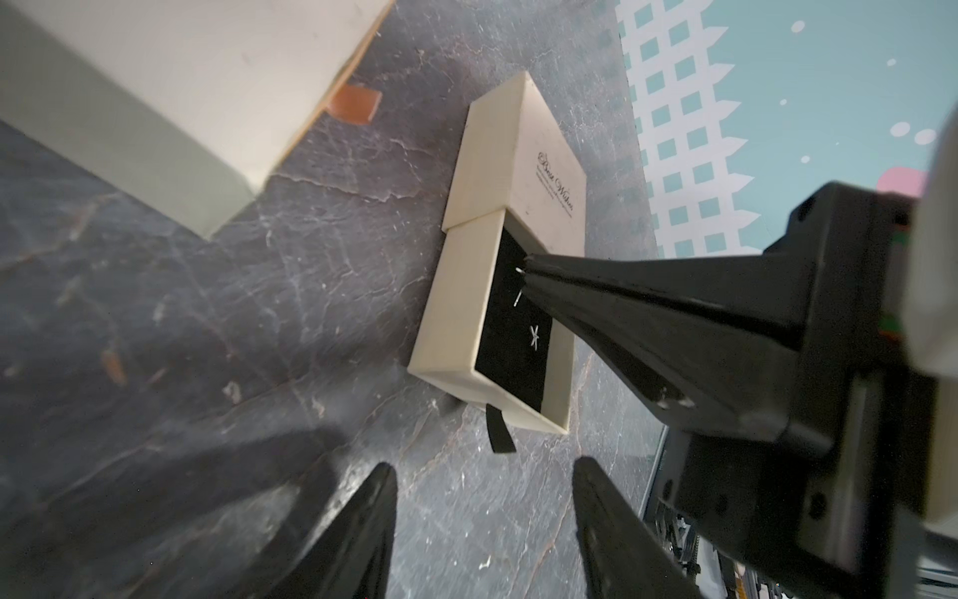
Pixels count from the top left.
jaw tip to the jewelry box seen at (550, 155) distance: 140 millimetres
